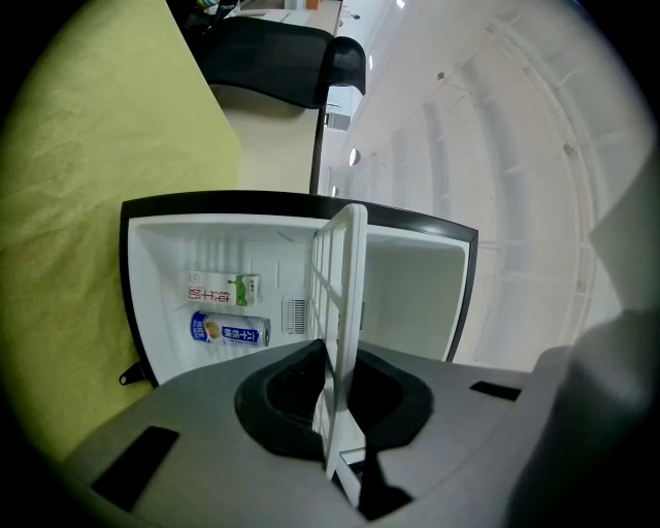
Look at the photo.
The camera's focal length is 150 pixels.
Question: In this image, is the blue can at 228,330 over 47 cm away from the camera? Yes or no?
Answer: No

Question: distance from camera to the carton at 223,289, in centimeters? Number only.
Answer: 20.4

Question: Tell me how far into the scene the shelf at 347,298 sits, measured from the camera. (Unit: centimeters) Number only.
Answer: 7.7

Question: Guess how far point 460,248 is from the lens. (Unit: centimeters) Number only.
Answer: 17.3

